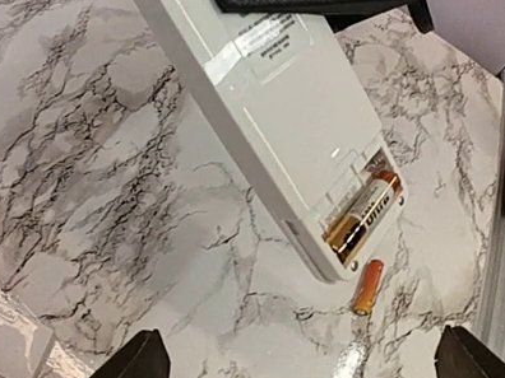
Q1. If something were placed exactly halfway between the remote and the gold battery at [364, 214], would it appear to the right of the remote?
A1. Yes.

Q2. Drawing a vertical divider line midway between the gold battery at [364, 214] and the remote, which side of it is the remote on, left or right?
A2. Left.

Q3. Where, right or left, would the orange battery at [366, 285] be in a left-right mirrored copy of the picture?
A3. Left.

